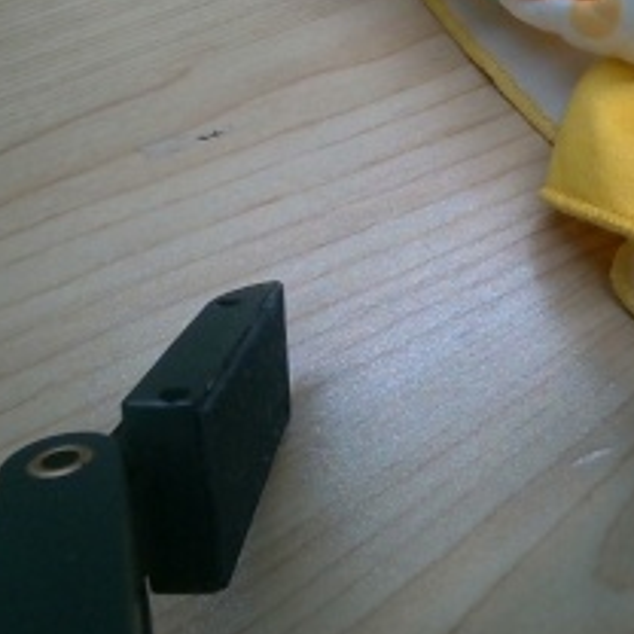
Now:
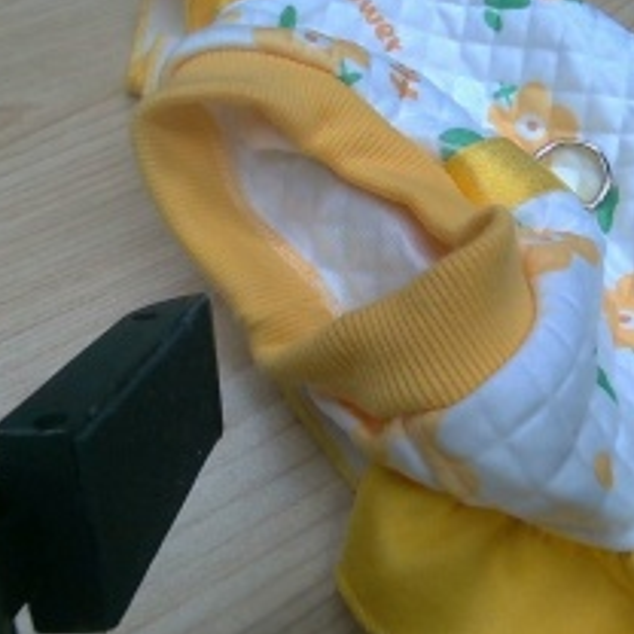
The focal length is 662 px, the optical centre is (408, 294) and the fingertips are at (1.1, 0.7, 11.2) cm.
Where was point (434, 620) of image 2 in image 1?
out of view
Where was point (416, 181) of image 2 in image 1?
out of view
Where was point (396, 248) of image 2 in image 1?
out of view
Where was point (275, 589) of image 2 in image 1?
[467, 225]
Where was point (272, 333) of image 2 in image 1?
out of view
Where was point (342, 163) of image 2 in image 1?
out of view
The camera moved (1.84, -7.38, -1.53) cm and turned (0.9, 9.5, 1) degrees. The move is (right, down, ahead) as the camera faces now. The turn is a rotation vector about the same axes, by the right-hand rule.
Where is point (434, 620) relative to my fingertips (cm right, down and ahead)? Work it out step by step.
In image 1: out of view, so can't triangulate
Depth by eye ≈ 12.1 cm
Right of the camera = (x − centre x) × depth ÷ focal length = (434 − 408) × 12.1 ÷ 662 = 0.5 cm
Down from the camera = (y − centre y) × depth ÷ focal length = (620 − 294) × 12.1 ÷ 662 = 6.0 cm
Offset = (right, down, depth) − fingertips = (0.5, 6.0, 12.1) − (1.1, 0.7, 11.2) = (-0.6, 5.3, 0.9) cm
Between the fingers? no
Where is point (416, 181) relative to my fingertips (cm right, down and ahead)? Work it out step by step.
In image 1: out of view, so can't triangulate
Depth by eye ≈ 15.6 cm
Right of the camera = (x − centre x) × depth ÷ focal length = (416 − 408) × 15.6 ÷ 662 = 0.2 cm
Down from the camera = (y − centre y) × depth ÷ focal length = (181 − 294) × 15.6 ÷ 662 = -2.7 cm
Offset = (right, down, depth) − fingertips = (0.2, -2.7, 15.6) − (1.1, 0.7, 11.2) = (-0.9, -3.4, 4.4) cm
Between the fingers? no
